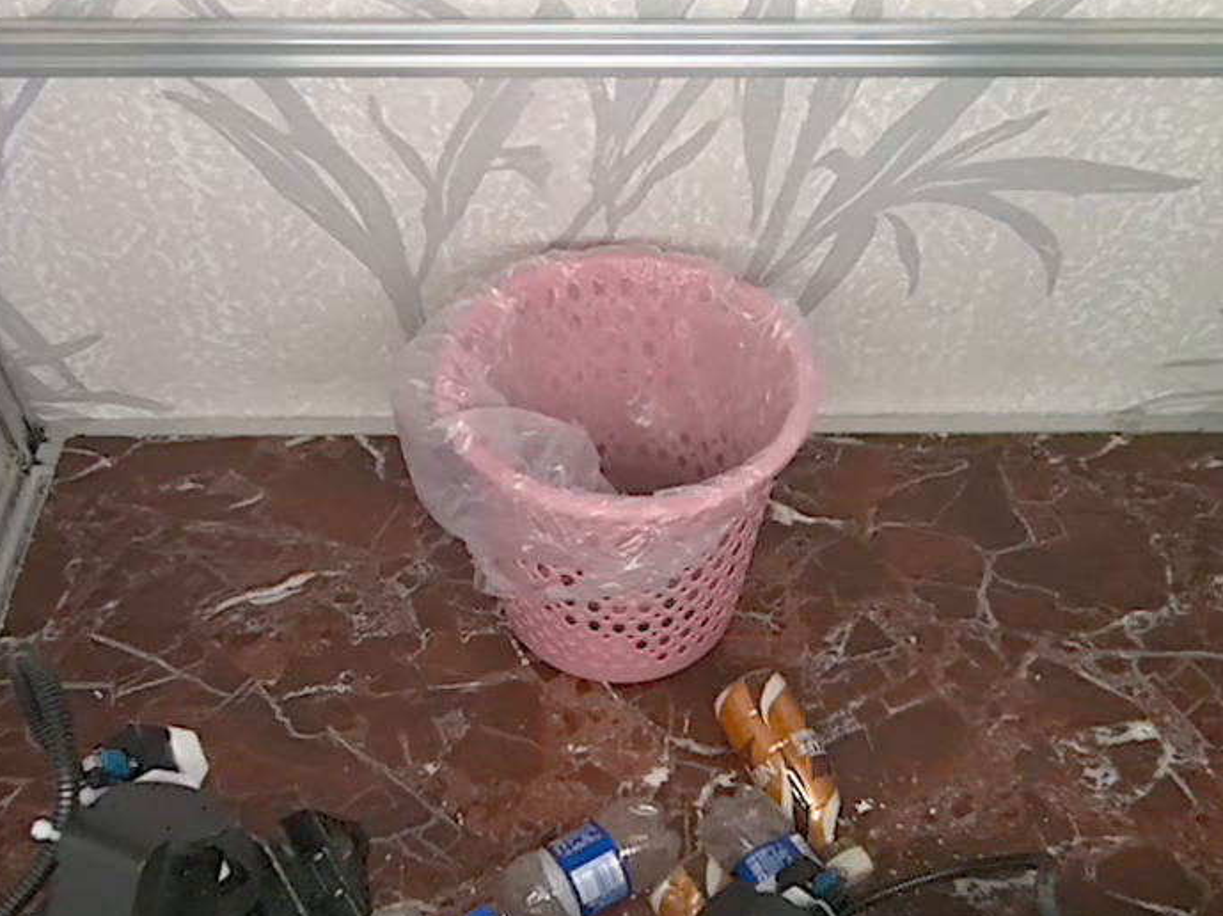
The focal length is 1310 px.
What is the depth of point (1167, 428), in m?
1.280
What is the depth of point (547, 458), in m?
0.871
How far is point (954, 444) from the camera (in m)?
1.245
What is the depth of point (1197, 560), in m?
1.146
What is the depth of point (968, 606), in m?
1.118
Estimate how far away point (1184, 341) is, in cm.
122.7
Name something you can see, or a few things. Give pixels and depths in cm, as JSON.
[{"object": "pink perforated plastic bin", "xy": [613, 426], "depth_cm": 111.0}, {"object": "clear bottle blue cap", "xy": [593, 868], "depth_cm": 89.4}, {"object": "clear plastic bin liner", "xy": [567, 412], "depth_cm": 108.7}]
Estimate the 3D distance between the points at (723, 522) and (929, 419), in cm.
50.3
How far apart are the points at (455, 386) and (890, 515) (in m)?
0.457
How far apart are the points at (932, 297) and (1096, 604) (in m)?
0.309
